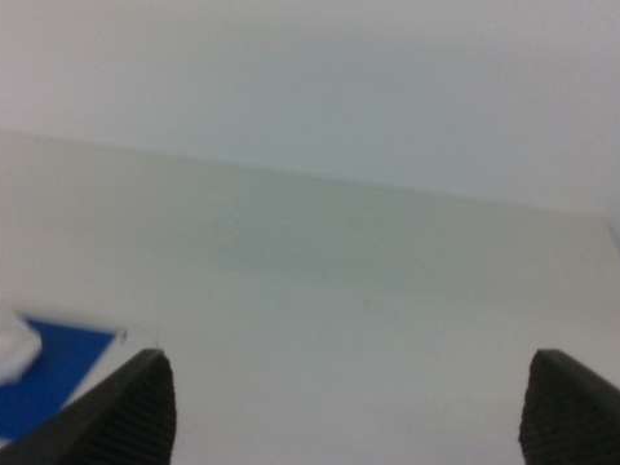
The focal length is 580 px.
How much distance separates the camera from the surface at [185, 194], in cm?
60.0 cm
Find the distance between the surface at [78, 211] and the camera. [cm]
55.8 cm
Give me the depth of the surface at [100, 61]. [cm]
63.6 cm
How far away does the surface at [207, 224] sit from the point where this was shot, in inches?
21.5 in
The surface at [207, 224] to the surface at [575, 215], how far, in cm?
37.2 cm
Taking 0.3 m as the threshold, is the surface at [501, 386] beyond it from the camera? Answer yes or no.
yes
